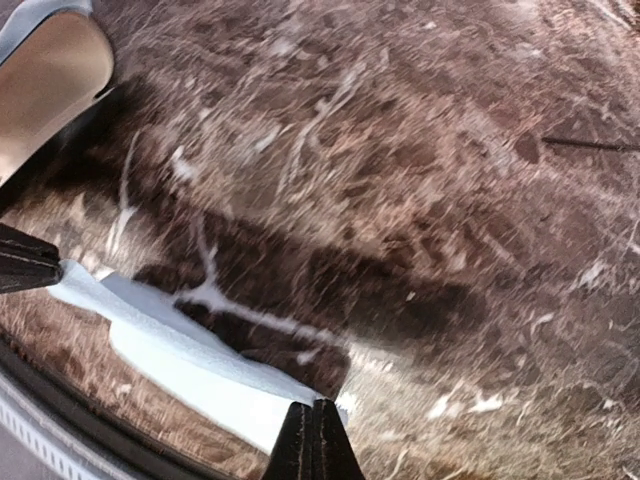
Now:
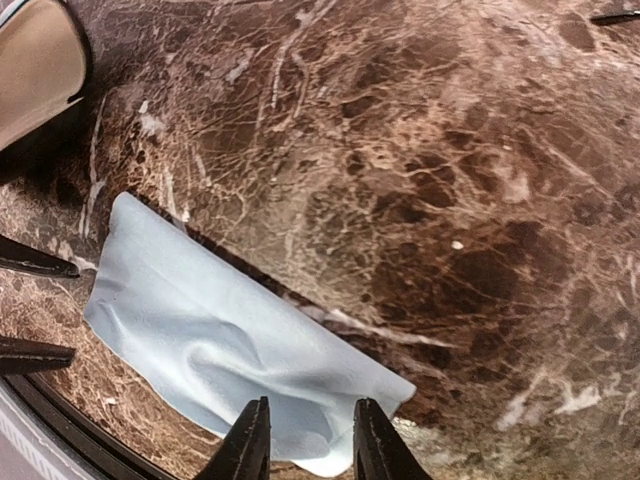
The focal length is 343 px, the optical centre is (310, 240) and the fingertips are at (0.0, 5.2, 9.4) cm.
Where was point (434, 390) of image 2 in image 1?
[386, 387]
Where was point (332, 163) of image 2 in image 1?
[333, 229]
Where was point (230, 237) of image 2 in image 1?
[250, 272]
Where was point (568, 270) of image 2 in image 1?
[485, 318]
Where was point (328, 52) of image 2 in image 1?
[340, 141]
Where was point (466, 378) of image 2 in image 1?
[408, 381]
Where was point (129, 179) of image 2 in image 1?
[163, 211]
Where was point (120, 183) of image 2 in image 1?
[154, 212]
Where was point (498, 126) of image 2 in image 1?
[453, 216]
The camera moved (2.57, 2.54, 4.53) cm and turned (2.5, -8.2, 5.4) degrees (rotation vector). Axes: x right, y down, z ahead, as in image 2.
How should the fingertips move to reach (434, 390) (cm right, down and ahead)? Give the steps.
Same point in image 1: (386, 387)
Lens distortion: too large to triangulate
Estimated depth ≈ 10.6 cm
Right of the camera ≈ 4.3 cm
Down from the camera ≈ 5.2 cm
From the fingertips = (right, down, depth) - fingertips = (4.3, 5.2, 10.6) - (0.0, 5.2, 9.4) = (4.3, 0.0, 1.2) cm
Would closing now pinch that exact spot? maybe
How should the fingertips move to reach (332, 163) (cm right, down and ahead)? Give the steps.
Same point in image 1: (333, 229)
Lens distortion: small
With the camera's turn undone = (333, 229) rotated by (-2.5, 8.2, -5.4) degrees = (383, 239)
Disparity in y = 239 - 163 = 76 px
Pixels from centre = 239 - 240 = -1 px
Depth = (focal length * move down - pixels from centre * move ahead) / disparity = (343 * 2.54 - (-1) * 4.53) / 76 = (871.22 - (-4.53)) / 76 = 875.75 / 76 = 11.5 cm
Right of the camera = (x - centre x) * depth / focal length = (332 - 310) * 11.5 / 343 = 0.7 cm
Down from the camera = (y - centre y) * depth / focal length = (163 - 240) * 11.5 / 343 = -2.6 cm
From the fingertips = (right, down, depth) - fingertips = (0.7, -2.6, 11.5) - (0.0, 5.2, 9.4) = (0.7, -7.8, 2.1) cm
Would closing now pinch that exact spot? no
